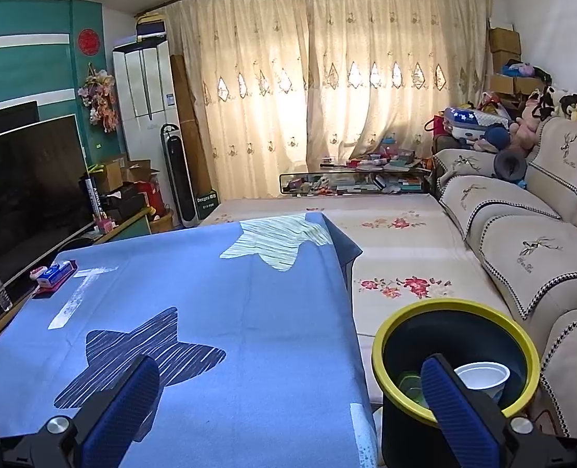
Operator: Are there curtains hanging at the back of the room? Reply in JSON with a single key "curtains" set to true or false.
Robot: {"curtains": true}
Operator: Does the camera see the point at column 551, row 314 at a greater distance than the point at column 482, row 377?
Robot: Yes.
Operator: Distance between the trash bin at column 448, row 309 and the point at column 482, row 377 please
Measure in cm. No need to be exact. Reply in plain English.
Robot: Straight-line distance, the trash bin at column 448, row 309 to the point at column 482, row 377: 12cm.
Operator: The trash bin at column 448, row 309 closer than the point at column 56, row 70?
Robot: Yes.
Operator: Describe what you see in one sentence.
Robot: A living room with a table under a blue cloth with star shapes, a round dark container with a yellow rim beside it, a sofa with flowered covers on the right, a television on the left and pale curtains at the back.
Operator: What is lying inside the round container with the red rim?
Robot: The rim is yellow; a white bowl-like item is inside.
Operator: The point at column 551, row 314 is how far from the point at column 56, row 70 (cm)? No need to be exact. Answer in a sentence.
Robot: The real-world distance between the point at column 56, row 70 and the point at column 551, row 314 is approximately 325cm.
